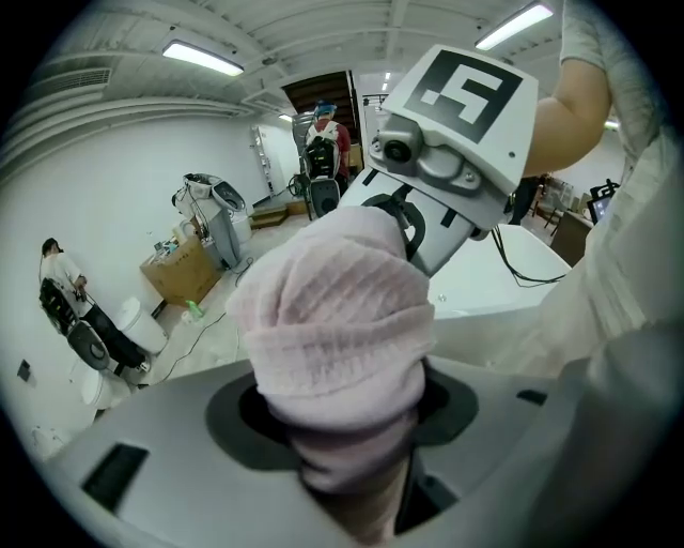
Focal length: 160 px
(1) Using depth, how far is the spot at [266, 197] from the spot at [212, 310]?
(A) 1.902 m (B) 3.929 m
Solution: (B) 3.929 m
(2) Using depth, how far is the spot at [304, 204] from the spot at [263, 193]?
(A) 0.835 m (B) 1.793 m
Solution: (B) 1.793 m
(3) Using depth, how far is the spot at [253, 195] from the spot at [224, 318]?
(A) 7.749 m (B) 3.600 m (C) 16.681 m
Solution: (B) 3.600 m
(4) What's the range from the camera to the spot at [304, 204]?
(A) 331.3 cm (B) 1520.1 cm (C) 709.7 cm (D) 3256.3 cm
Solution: (A) 331.3 cm
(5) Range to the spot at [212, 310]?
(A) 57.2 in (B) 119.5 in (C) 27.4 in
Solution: (A) 57.2 in
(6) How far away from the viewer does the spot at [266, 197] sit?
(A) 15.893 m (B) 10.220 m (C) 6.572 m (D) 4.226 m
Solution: (D) 4.226 m
